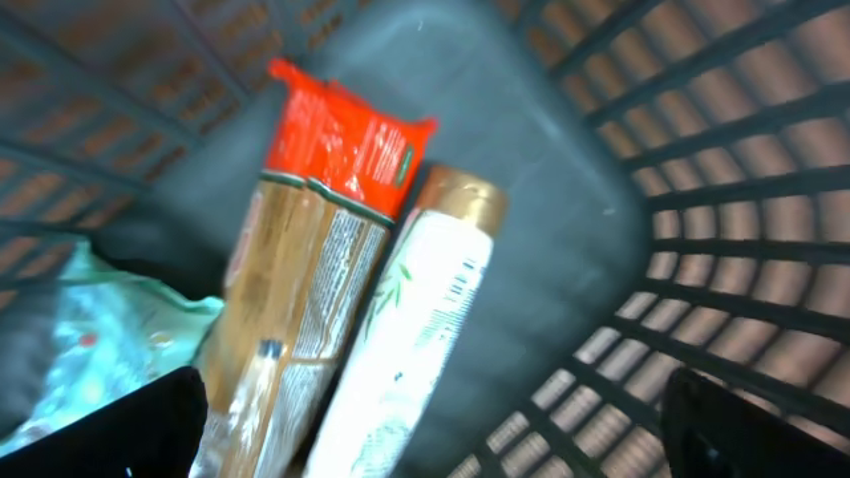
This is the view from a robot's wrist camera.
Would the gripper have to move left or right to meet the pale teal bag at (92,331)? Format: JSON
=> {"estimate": "left"}
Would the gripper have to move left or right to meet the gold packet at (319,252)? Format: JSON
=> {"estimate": "left"}
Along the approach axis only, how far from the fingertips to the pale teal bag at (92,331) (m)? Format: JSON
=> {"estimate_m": 0.10}
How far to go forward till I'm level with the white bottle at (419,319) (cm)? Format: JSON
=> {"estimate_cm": 10}
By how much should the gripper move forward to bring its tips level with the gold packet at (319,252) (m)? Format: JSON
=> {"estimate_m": 0.11}
